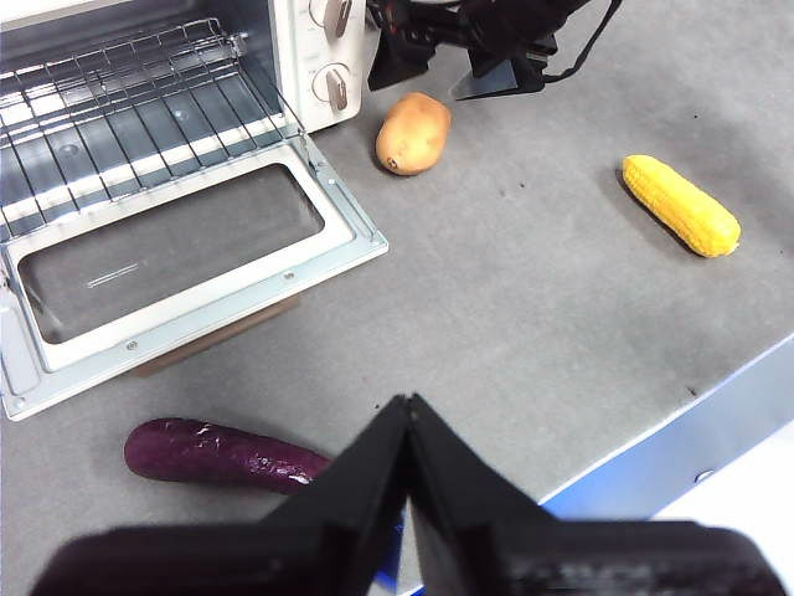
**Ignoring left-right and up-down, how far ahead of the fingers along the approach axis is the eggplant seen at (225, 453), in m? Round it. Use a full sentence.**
Measured along the approach axis, the fingertips are short of the eggplant seen at (225, 453) by 0.22 m.

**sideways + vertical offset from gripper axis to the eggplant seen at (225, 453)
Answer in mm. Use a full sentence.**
Aligning the claw with the eggplant seen at (225, 453) in gripper coordinates takes 125 mm to the left and 165 mm down.

